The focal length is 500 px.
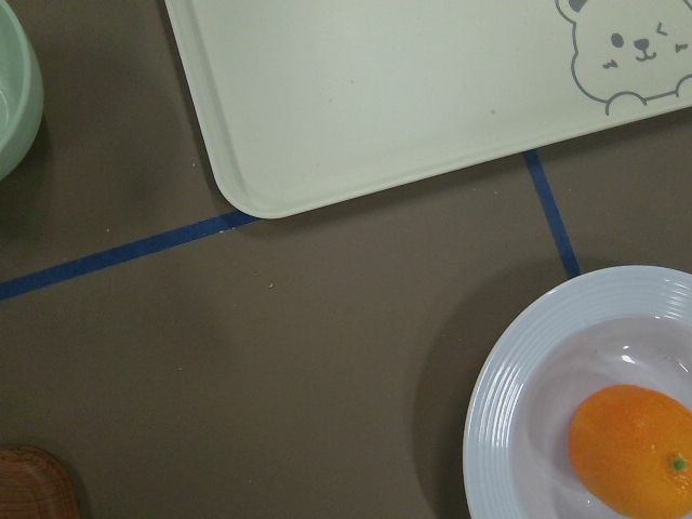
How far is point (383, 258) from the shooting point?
1.051 ft

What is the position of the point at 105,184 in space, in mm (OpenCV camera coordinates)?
(-148, -48, 309)

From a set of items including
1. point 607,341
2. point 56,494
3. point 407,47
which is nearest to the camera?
point 56,494

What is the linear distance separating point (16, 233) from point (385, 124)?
23.7 centimetres

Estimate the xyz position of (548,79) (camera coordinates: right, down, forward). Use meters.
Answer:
(0.138, -0.124, 0.340)

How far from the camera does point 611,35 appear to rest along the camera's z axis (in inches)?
13.70

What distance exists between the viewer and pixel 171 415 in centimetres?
30.0

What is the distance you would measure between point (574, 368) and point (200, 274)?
0.239 meters

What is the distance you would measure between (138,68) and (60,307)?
6.15 inches

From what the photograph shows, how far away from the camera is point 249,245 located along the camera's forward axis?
314 mm

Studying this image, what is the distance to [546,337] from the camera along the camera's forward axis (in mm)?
293

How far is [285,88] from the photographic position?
0.324 metres

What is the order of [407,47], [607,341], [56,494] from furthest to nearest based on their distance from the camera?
[407,47], [607,341], [56,494]

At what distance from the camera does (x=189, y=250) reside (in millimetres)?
310

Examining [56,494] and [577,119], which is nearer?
[56,494]

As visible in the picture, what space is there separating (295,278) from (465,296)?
109 millimetres

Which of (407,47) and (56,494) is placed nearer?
(56,494)

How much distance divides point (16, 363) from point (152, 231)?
0.361ft

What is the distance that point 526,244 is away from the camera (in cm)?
33.0

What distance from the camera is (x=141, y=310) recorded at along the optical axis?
305 mm

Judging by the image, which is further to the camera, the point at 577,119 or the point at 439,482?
the point at 577,119

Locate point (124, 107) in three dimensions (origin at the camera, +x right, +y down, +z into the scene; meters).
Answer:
(-0.139, -0.097, 0.315)

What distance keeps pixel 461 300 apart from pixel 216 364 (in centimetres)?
15.8
